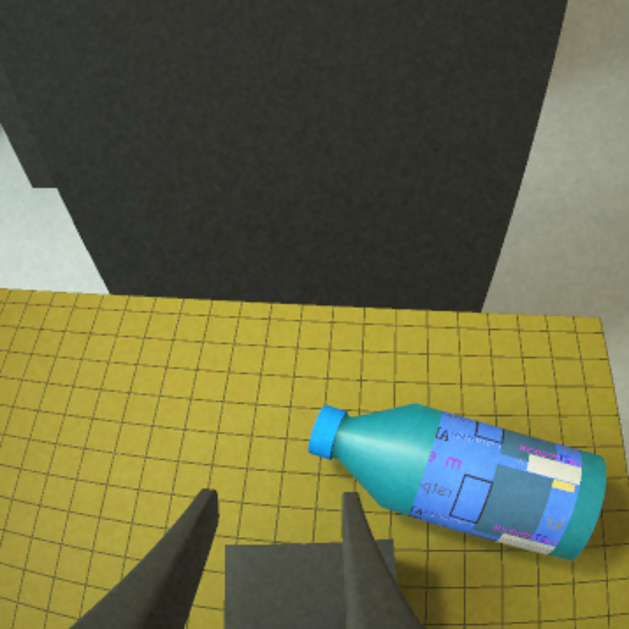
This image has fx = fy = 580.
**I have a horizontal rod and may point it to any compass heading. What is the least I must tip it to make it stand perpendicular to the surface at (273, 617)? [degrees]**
90

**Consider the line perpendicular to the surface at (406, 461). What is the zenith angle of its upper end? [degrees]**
24

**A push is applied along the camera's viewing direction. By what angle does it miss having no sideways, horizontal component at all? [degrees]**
34

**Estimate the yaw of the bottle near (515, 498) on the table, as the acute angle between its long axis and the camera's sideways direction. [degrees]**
21

